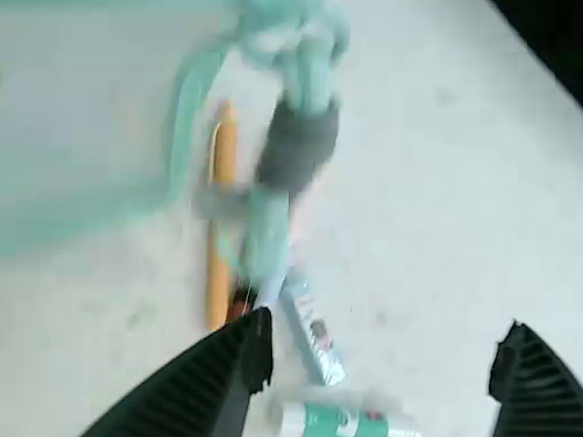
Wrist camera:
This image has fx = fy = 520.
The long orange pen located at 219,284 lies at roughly 284 mm from the camera.
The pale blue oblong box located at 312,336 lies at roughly 282 mm from the camera.
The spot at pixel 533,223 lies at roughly 369 mm from the camera.
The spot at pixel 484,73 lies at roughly 396 mm from the camera.
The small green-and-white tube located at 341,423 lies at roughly 276 mm from the camera.
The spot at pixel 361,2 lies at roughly 379 mm from the camera.
